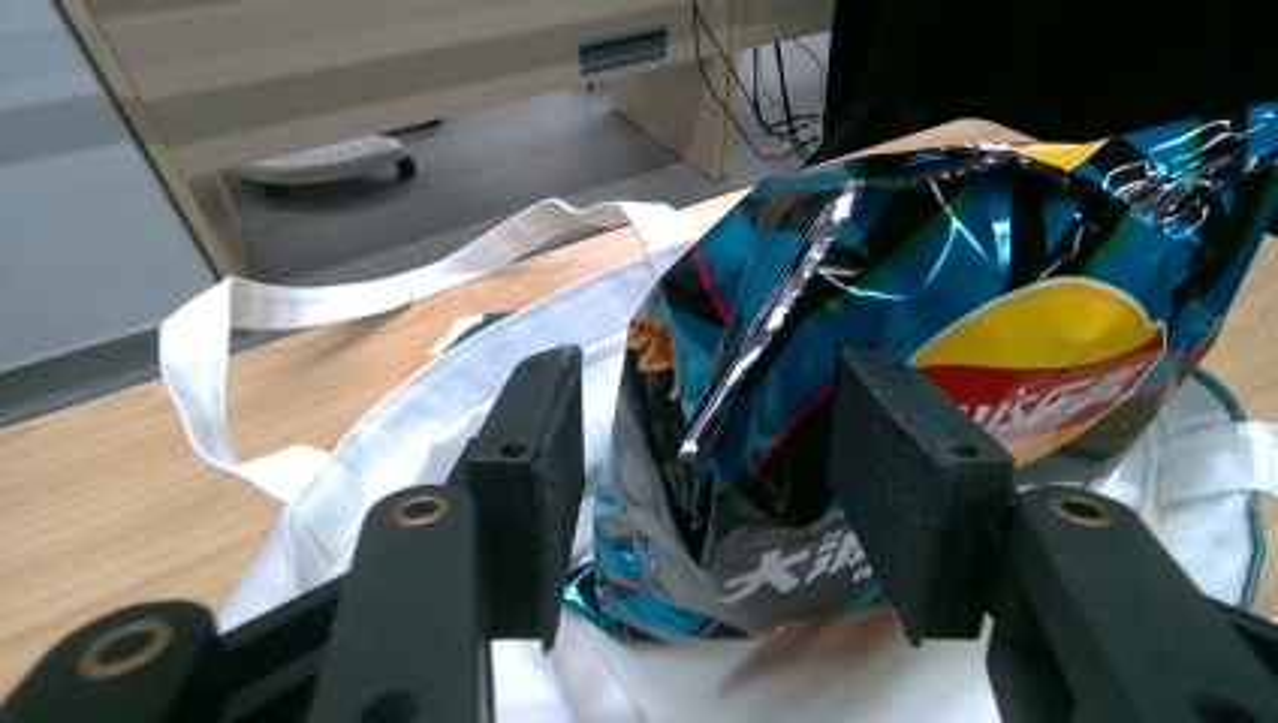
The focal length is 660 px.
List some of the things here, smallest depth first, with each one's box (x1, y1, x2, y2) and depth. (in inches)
- white tote bag: [160, 202, 1278, 723]; 7.8 in
- black chair: [814, 0, 1278, 163]; 48.1 in

